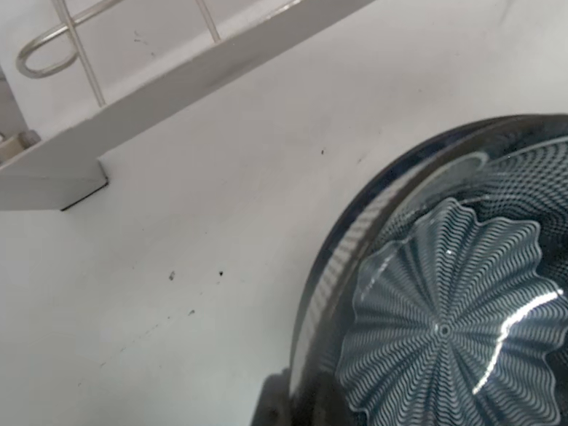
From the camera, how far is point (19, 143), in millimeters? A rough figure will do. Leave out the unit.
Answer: 127
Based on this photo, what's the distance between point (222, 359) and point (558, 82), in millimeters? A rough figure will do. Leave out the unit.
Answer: 150
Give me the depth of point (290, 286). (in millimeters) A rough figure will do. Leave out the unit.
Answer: 181
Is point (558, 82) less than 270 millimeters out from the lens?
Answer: yep
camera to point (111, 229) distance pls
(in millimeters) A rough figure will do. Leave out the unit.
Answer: 187
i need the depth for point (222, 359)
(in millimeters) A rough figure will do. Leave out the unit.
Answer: 185
